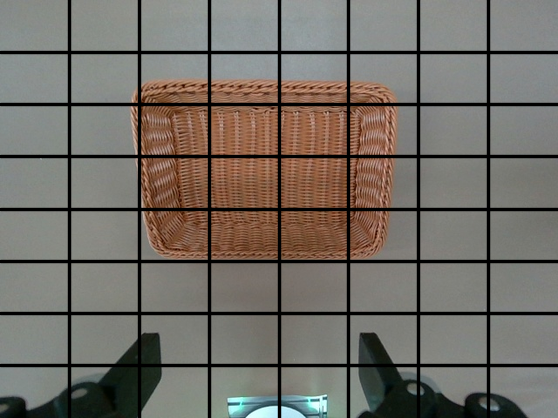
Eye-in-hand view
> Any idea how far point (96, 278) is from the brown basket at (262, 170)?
33.6 centimetres.
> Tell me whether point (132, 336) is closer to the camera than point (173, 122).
No.
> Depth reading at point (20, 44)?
45.8 centimetres.
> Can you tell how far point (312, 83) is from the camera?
42.3 centimetres.
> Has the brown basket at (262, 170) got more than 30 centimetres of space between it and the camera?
Yes.
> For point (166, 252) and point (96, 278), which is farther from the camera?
Point (96, 278).
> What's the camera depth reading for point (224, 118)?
48.7 centimetres.
